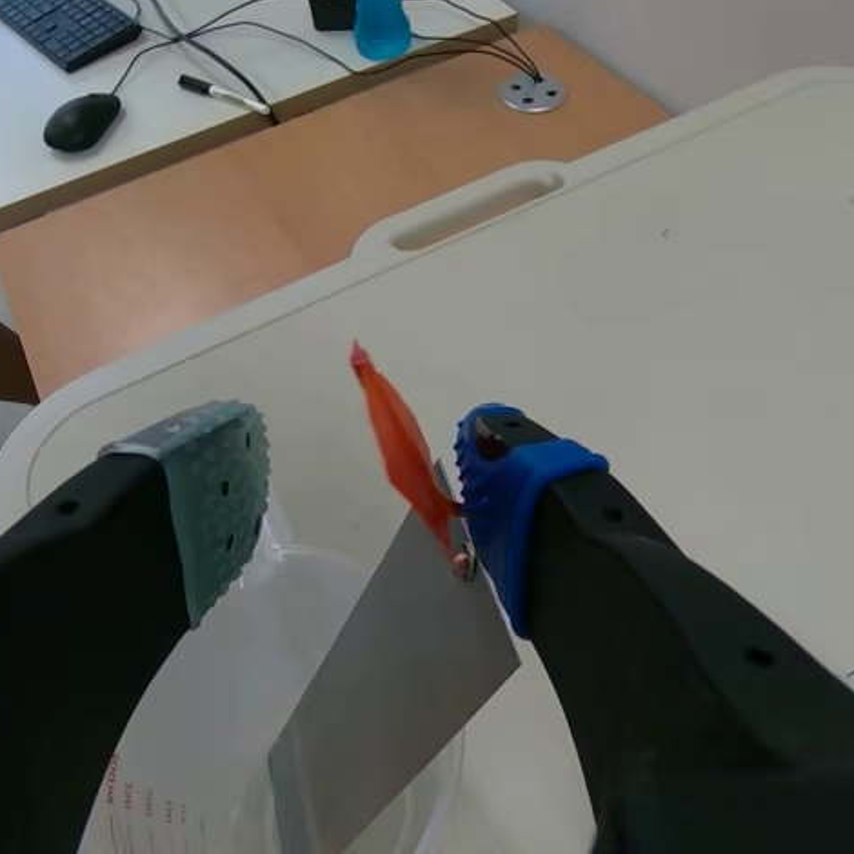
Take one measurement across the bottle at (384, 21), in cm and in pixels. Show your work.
Physical size ≈ 6.0 cm
Edge pixels: (355, 21), (407, 21)
Apparent size = 407 - 355 = 52 px
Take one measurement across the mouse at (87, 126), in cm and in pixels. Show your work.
Physical size ≈ 5.4 cm
Edge pixels: (65, 104), (100, 139)
Apparent size = √((100 - 65)² + (139 - 104)²) = 49 px
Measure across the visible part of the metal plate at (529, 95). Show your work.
Physical size ≈ 7.2 cm
Edge pixels: (500, 92), (566, 92)
Apparent size = 566 - 500 = 66 px
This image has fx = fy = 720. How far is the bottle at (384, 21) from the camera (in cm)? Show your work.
Depth = focal length × physical size / apparent size = 720 × 6.0 / 52 = 83.1 cm
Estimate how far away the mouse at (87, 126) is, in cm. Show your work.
Depth = focal length × physical size / apparent size = 720 × 5.4 / 49 = 79.3 cm
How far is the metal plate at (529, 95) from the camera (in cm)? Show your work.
Depth = focal length × physical size / apparent size = 720 × 7.2 / 66 = 78.5 cm
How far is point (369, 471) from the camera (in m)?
0.288
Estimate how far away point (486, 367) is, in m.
0.313
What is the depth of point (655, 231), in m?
0.352
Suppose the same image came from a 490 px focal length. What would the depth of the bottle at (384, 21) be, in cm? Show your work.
Depth = focal length × physical size / apparent size = 490 × 6.0 / 52 = 56.5 cm
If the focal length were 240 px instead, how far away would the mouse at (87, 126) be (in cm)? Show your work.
Depth = focal length × physical size / apparent size = 240 × 5.4 / 49 = 26.4 cm
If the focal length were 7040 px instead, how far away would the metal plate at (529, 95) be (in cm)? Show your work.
Depth = focal length × physical size / apparent size = 7040 × 7.2 / 66 = 768.0 cm
